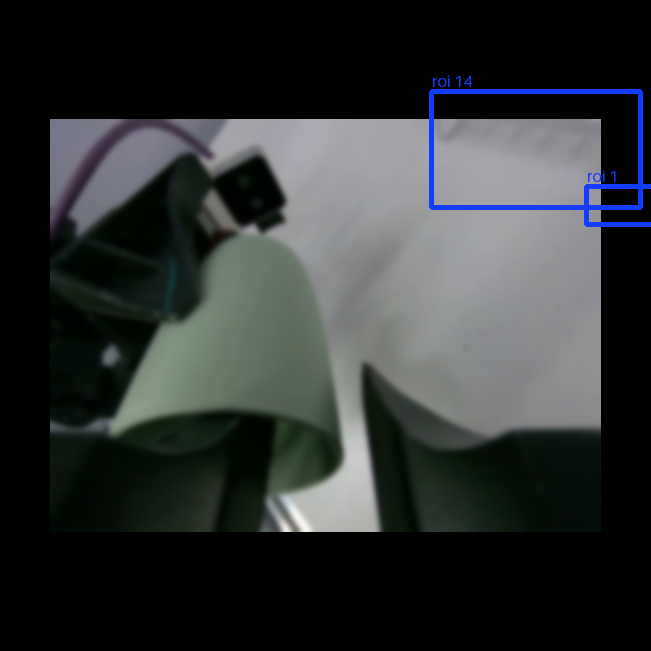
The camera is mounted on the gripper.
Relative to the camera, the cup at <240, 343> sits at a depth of ten centimetres.
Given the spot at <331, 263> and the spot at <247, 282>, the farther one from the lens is the spot at <331, 263>.
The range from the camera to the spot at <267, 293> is thirteen centimetres.
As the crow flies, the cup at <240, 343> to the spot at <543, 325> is twenty-four centimetres.
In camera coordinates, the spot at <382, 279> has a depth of thirty-three centimetres.
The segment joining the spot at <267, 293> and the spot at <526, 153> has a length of thirty centimetres.
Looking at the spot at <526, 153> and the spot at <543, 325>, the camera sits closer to the spot at <543, 325>.
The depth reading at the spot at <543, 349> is twenty-five centimetres.
